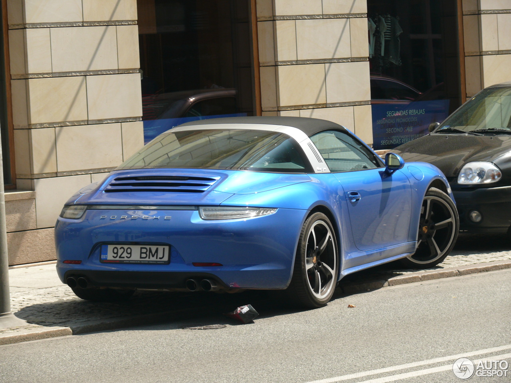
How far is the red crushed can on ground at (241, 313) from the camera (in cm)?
1202.3
